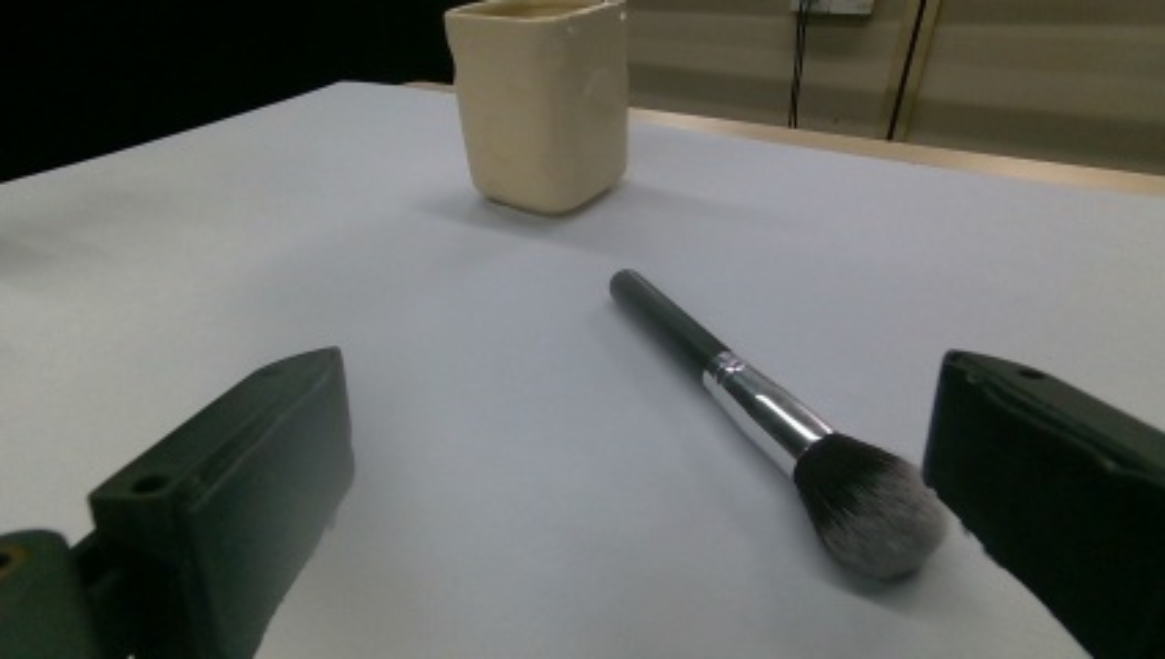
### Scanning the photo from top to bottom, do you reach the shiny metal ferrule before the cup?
no

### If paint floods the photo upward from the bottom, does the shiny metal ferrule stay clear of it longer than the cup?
no

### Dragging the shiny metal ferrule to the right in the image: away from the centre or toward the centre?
away from the centre

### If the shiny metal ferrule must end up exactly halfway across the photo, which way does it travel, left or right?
left

